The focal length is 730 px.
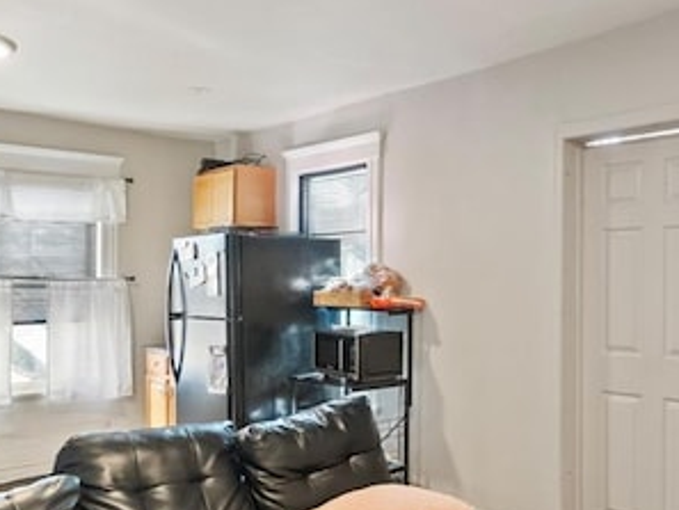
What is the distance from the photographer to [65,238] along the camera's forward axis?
226 inches

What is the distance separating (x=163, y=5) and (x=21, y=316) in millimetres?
3057

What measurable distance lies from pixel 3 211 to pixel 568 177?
392cm

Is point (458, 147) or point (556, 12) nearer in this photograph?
point (556, 12)

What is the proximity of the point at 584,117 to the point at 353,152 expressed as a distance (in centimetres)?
181

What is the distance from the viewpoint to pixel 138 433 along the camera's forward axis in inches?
111

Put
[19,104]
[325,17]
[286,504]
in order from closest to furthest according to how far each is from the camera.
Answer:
[286,504], [325,17], [19,104]

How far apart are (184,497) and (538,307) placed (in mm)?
1863

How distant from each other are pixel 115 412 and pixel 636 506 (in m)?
4.09

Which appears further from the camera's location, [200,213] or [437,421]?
[200,213]

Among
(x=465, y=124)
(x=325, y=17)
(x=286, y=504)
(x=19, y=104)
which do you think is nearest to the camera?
(x=286, y=504)

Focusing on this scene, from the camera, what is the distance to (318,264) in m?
4.84

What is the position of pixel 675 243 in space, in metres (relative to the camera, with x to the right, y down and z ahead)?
(1.56, -0.06, 3.16)

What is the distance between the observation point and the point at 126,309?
591cm

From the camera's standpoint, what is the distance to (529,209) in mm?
3615

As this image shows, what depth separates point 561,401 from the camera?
3.42m

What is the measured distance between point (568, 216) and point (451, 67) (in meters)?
1.08

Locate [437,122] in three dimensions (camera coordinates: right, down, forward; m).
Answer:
(0.58, -0.77, 4.20)

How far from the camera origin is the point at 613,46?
128 inches

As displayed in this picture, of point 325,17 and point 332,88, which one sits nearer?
point 325,17

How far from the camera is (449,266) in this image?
4.08 m

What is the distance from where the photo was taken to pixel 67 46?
156 inches

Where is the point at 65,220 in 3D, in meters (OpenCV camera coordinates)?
(-1.92, -0.24, 5.74)
